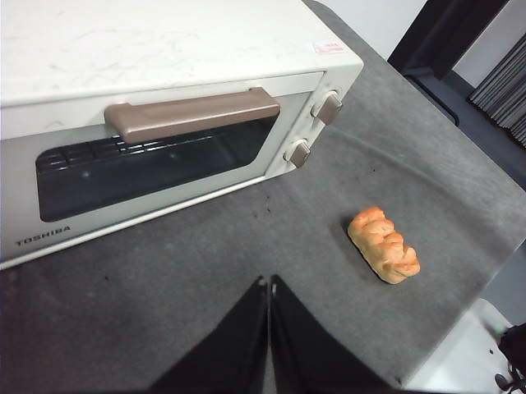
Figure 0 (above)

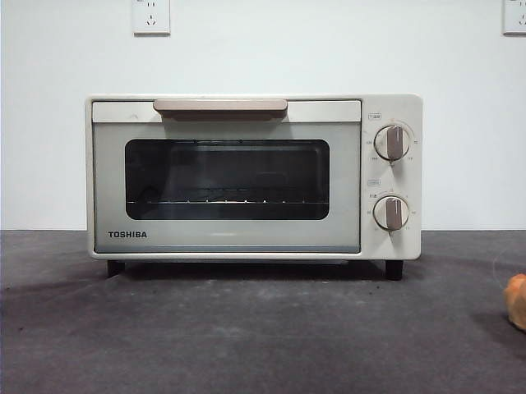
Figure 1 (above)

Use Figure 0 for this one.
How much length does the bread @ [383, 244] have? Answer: approximately 4.1 in
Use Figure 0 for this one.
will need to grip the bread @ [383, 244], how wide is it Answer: approximately 2.4 in
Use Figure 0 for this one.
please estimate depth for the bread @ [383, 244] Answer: approximately 19.2 in
